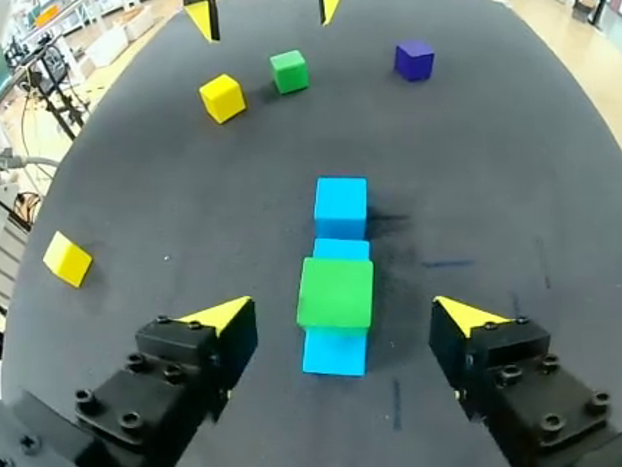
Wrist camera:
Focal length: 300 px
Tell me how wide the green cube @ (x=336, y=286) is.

3.0cm

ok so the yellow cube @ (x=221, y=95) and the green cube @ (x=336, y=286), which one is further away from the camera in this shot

the yellow cube

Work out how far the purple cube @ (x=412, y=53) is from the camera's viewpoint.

27.7cm

